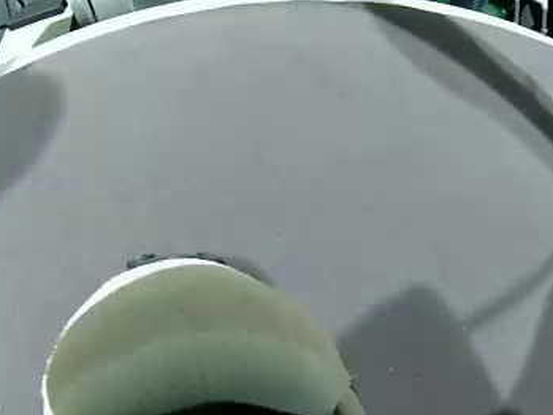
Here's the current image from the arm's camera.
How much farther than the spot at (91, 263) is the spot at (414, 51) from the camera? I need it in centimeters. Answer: 11 centimetres
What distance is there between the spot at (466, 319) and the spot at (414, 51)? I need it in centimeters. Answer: 23 centimetres
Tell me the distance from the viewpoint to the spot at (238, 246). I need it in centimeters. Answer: 17 centimetres
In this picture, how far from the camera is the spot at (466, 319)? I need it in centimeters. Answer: 16 centimetres
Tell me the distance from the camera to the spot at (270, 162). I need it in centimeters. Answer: 19 centimetres
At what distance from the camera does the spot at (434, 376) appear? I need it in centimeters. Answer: 15 centimetres
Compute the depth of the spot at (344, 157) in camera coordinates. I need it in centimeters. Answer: 20 centimetres
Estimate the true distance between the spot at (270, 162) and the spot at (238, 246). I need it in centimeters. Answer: 5 centimetres
